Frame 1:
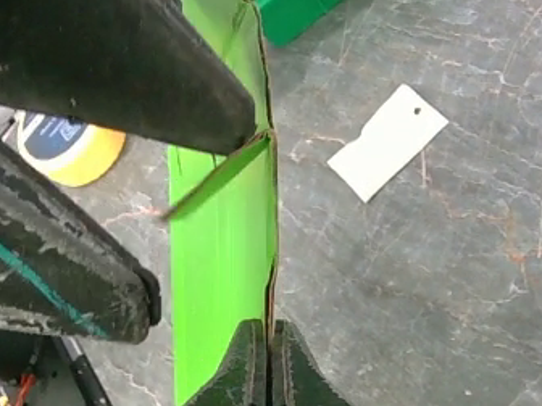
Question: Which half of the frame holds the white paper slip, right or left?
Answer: Right

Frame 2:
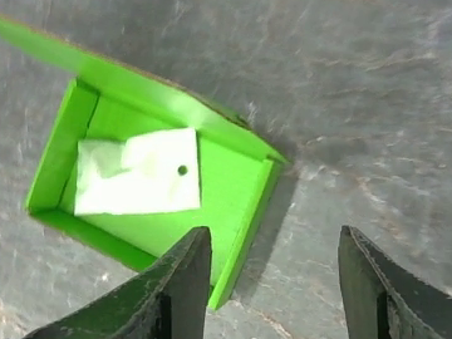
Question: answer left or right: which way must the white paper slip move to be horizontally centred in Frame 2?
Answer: Right

